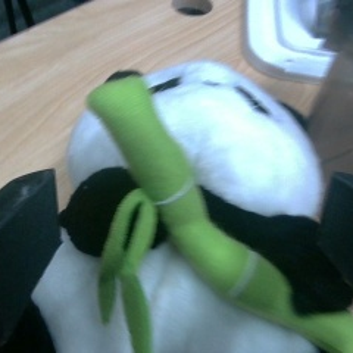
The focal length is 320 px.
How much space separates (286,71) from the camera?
0.321m

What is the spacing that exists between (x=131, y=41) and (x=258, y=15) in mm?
148

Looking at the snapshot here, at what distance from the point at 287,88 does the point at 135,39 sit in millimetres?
167

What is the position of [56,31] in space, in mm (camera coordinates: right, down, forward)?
(-131, -158, 341)

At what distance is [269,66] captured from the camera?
32.4 cm

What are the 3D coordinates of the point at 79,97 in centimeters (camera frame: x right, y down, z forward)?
(-8.9, -7.2, 28.9)

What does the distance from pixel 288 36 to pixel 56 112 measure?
257 millimetres

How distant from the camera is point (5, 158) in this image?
9.76 inches

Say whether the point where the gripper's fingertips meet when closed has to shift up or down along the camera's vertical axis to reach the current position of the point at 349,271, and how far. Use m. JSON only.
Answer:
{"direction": "down", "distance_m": 0.017}

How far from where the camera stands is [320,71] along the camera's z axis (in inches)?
12.69

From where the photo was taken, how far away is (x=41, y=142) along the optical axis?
10.22 inches

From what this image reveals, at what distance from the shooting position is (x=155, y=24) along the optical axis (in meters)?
0.360

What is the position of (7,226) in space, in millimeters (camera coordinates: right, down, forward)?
(-37, 11, 68)

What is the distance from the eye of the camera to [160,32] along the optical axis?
351 mm

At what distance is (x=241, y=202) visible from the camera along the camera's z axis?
0.136 metres

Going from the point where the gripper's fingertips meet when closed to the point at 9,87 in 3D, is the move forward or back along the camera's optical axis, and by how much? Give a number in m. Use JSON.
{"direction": "forward", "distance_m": 0.177}

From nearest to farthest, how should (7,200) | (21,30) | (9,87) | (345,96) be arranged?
(7,200) → (345,96) → (9,87) → (21,30)

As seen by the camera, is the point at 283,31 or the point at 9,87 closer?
the point at 9,87

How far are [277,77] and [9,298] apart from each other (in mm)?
318

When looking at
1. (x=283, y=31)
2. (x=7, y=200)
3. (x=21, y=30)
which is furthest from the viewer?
(x=21, y=30)

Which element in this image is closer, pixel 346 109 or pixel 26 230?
pixel 26 230

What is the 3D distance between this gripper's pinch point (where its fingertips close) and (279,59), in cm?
26.5

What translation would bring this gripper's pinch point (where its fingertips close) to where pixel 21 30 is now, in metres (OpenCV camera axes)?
(-0.609, -0.578, 1.093)

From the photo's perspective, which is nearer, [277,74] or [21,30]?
[277,74]

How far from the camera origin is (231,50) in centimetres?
34.4
